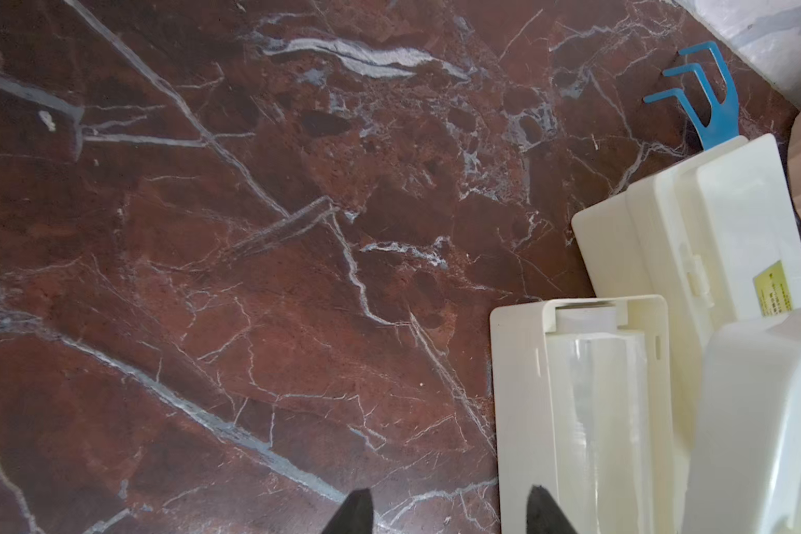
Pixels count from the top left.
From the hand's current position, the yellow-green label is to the right.
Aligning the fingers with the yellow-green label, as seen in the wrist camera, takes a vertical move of 0.9 cm up.
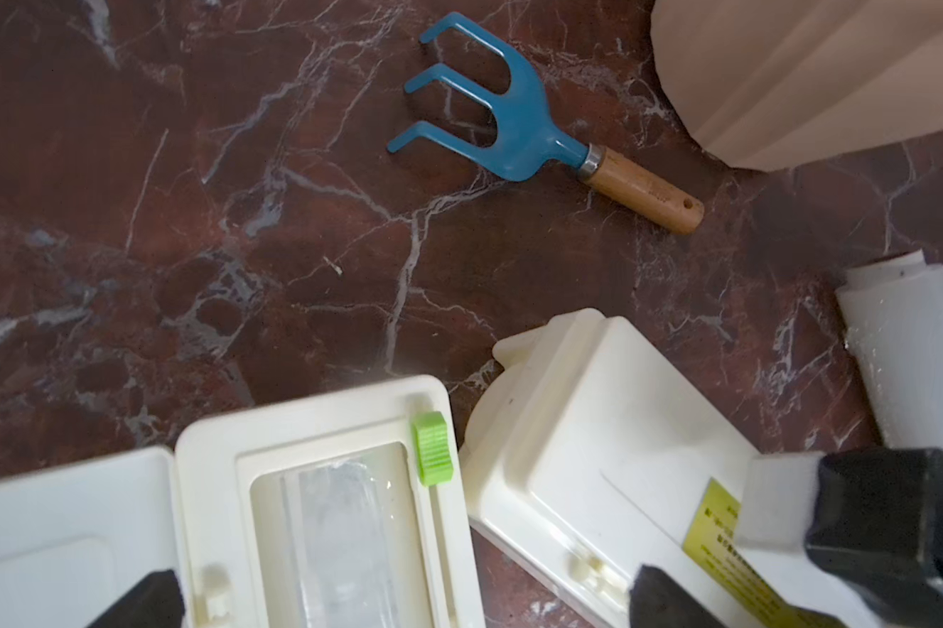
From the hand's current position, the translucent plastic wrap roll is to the right.
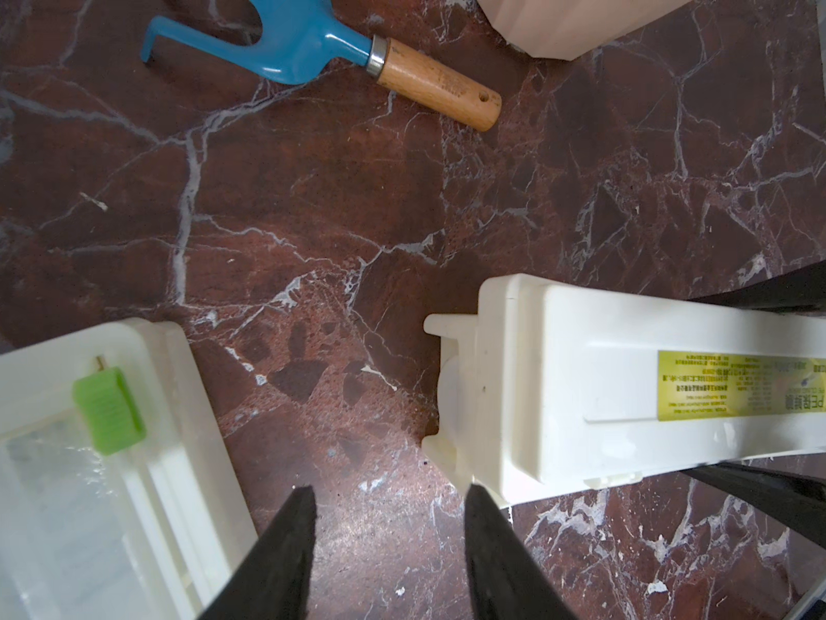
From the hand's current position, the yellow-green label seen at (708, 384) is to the right.
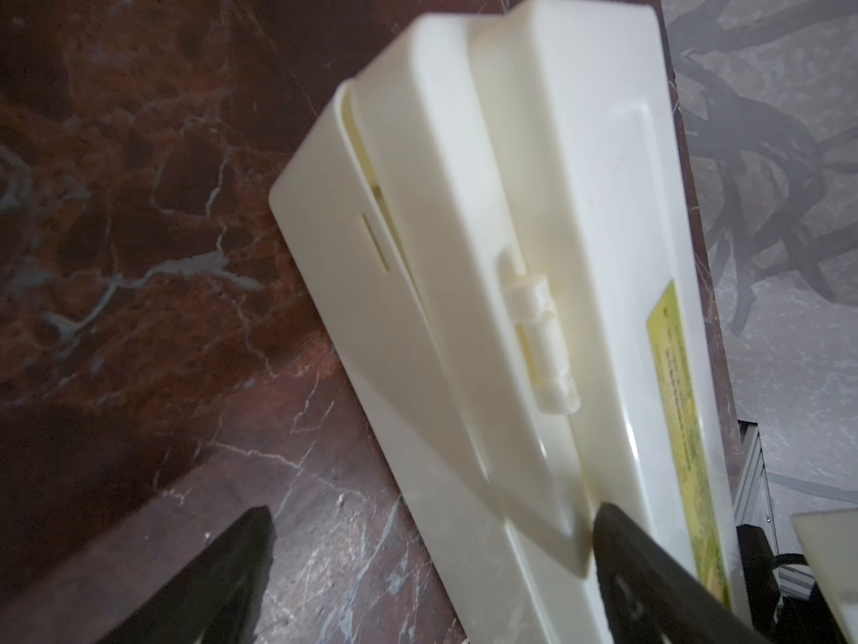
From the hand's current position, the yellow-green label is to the right.
